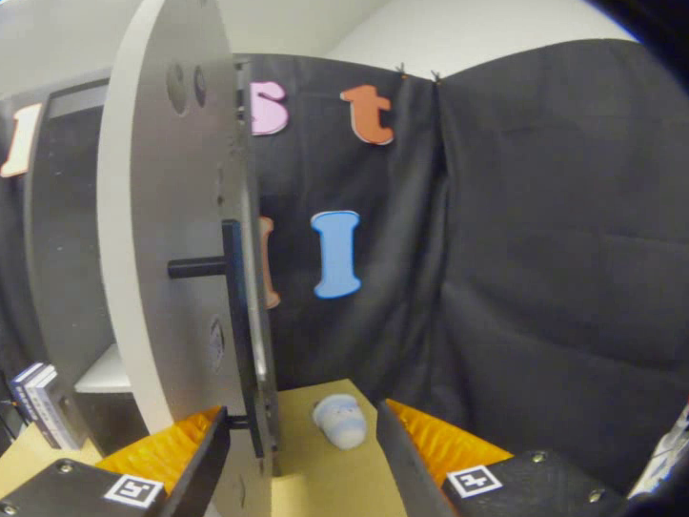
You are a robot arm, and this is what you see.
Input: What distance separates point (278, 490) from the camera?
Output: Roughly 0.465 metres from the viewpoint.
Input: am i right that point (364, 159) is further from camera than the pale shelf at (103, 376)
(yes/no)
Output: Yes
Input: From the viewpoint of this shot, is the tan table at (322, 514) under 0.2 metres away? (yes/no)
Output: No
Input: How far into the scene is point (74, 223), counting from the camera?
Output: I'd say 0.458 metres.
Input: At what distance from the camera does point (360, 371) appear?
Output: Roughly 0.919 metres from the viewpoint.
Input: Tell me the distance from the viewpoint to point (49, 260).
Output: It's about 0.346 metres away.
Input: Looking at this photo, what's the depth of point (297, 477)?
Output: Looks like 0.512 metres.
